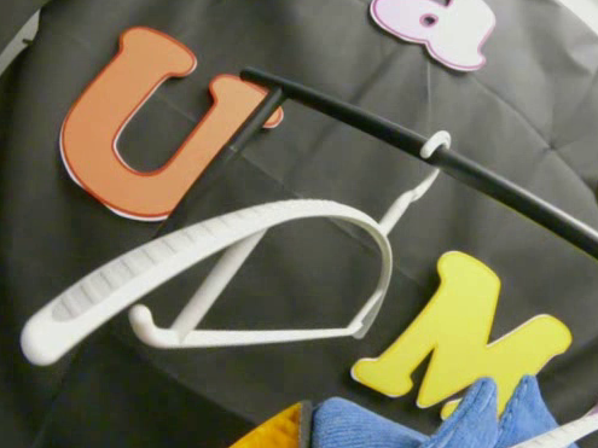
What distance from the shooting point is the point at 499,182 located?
0.213 metres

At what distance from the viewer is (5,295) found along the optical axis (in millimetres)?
516

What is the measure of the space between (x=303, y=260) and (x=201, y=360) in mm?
227

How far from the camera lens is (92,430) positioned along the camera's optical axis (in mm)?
523

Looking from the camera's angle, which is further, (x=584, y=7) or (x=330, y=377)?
(x=584, y=7)

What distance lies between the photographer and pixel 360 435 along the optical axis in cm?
9.8

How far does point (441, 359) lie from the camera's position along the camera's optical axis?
0.505 metres

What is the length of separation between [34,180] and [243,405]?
1.677 feet

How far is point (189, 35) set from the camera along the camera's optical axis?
524mm

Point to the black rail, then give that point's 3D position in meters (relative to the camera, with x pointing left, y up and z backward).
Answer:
[540,216], at (-0.143, 0.006, -0.198)

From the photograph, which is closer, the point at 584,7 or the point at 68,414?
the point at 68,414

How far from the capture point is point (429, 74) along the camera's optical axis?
553 millimetres

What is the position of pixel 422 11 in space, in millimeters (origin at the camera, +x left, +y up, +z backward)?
(-209, 428, -560)

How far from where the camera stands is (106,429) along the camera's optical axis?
0.523 meters

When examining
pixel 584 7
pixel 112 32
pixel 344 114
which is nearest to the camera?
pixel 344 114

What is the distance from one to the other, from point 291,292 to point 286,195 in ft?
0.502

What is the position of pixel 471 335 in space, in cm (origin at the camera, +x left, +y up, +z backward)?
(-25.3, -18.5, -50.7)

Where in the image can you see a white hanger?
[576, 440]

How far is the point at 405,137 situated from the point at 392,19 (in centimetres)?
45.9
